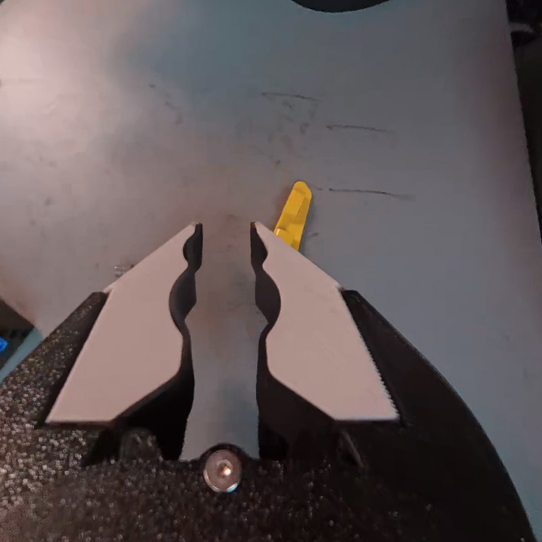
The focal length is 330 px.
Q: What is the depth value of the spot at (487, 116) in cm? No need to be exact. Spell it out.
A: Nineteen centimetres
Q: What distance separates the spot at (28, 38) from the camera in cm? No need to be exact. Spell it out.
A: Eighteen centimetres
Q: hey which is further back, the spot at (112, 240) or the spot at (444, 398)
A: The spot at (112, 240)
